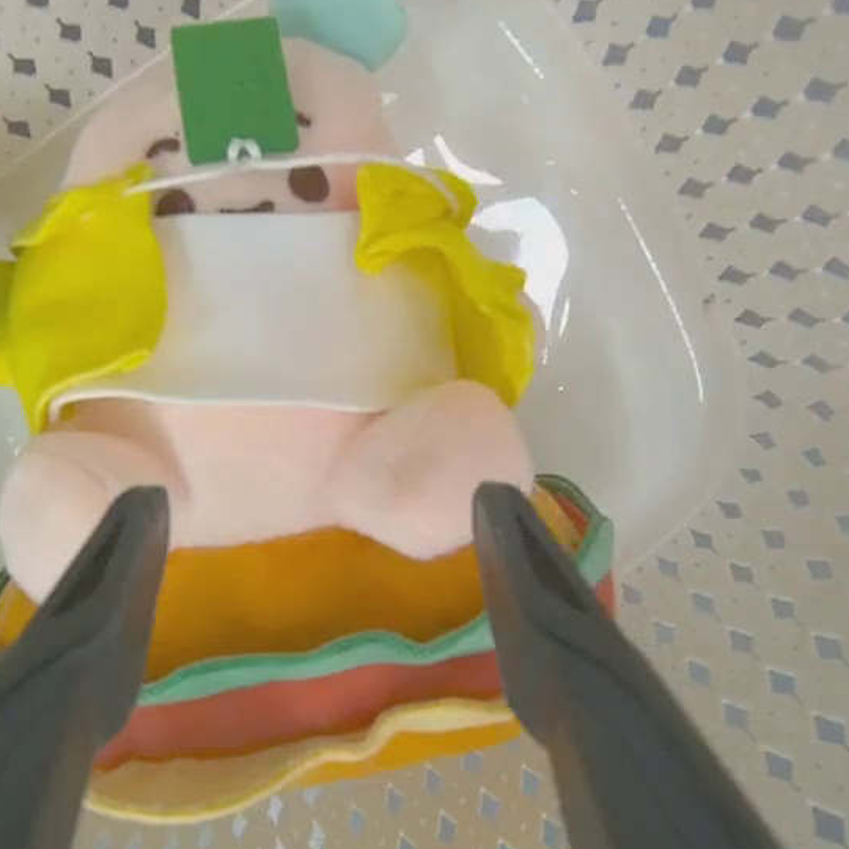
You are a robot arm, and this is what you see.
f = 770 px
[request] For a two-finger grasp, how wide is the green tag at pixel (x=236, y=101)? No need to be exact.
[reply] About 22mm.
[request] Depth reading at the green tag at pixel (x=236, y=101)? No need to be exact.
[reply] It's about 154mm away.
